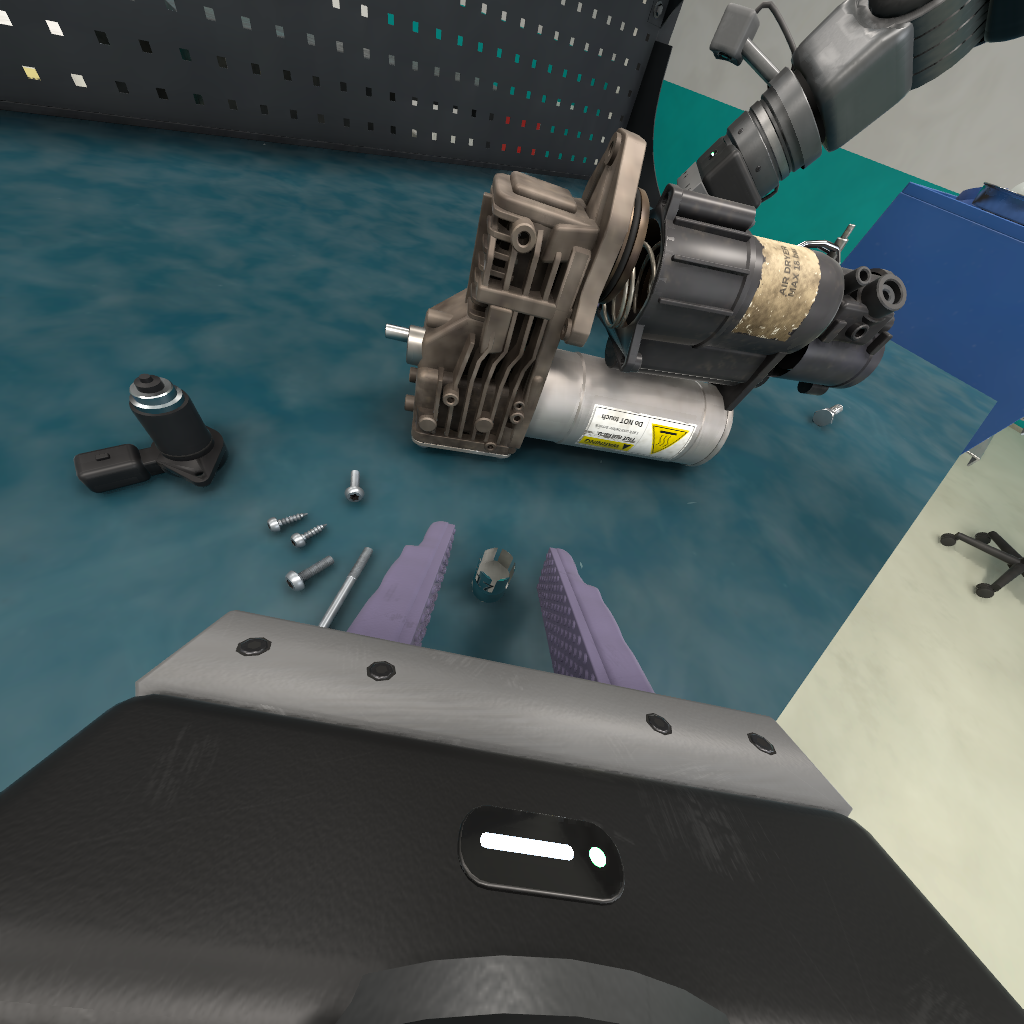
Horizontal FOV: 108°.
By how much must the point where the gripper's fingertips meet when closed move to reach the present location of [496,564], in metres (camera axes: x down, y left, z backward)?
(0.005, 0.001, -0.013)

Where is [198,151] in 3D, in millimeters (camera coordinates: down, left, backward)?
(-453, 394, -467)

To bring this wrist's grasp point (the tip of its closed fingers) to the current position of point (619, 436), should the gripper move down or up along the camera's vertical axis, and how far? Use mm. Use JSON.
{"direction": "up", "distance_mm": 74}

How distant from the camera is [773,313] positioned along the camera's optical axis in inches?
7.63

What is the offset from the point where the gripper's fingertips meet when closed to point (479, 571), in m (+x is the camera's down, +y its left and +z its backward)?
(0.008, 0.010, -0.009)

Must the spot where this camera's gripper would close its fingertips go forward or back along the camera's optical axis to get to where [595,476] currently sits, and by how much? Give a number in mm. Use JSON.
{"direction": "forward", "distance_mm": 92}

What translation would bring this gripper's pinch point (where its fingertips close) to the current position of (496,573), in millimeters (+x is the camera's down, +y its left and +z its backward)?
(9, 1, -10)

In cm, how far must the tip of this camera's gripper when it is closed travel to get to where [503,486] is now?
7.7

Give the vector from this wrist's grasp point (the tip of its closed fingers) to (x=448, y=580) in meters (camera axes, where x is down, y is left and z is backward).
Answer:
(0.014, 0.027, -0.017)

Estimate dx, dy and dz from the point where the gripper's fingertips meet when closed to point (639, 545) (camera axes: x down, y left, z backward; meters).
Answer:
(-0.001, -0.092, -0.062)

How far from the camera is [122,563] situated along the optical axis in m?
0.170

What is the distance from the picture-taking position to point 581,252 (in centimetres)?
16.7

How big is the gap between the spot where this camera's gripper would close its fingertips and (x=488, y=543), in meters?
0.037

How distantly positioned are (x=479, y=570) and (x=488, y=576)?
0.68 inches

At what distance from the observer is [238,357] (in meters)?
0.266

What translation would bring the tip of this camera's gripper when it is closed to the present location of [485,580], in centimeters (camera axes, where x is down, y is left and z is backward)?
(1.0, 0.6, 0.4)

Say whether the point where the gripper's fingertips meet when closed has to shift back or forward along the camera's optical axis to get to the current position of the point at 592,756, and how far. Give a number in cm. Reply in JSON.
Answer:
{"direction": "back", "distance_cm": 12.7}

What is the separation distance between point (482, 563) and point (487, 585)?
17 mm

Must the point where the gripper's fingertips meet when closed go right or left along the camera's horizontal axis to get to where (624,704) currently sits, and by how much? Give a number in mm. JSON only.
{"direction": "right", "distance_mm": 29}

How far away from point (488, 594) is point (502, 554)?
2.1 cm
